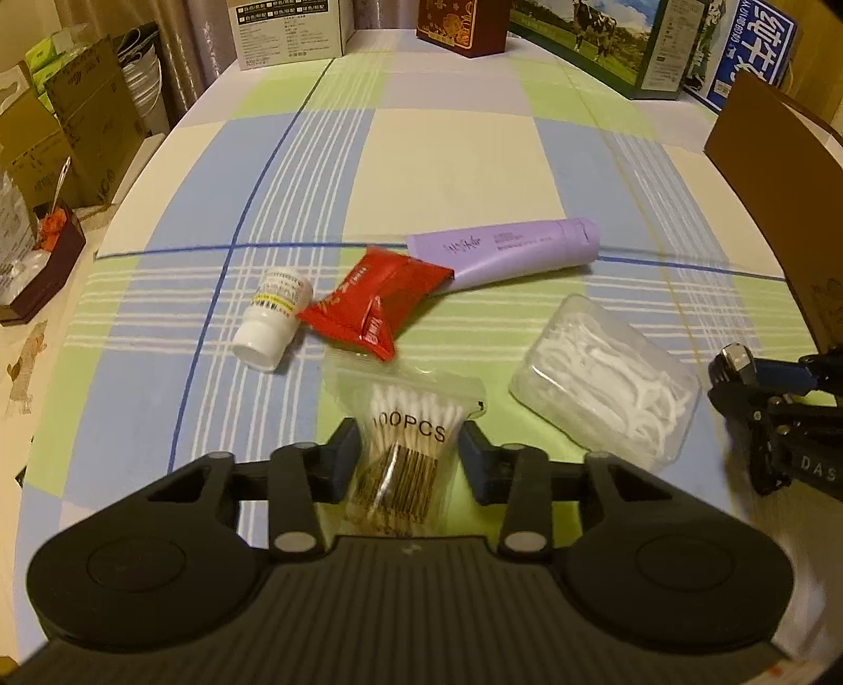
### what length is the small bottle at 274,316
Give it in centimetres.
5.2 centimetres

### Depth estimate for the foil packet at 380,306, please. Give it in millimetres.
177 millimetres

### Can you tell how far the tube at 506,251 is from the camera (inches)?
8.2 inches

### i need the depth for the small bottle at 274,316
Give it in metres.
0.175 metres

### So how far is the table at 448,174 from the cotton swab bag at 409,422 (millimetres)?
192 millimetres

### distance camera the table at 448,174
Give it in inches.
10.3 inches

